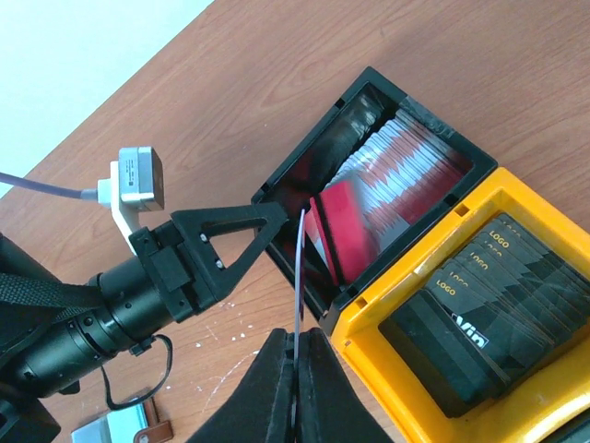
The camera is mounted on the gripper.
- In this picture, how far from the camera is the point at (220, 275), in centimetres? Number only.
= 23.3
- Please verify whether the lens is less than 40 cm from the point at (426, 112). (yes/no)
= yes
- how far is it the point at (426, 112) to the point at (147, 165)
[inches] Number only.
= 7.8
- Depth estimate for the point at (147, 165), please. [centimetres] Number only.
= 25.9
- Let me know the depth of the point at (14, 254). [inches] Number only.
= 7.6
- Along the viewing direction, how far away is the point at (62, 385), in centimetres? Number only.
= 23.3
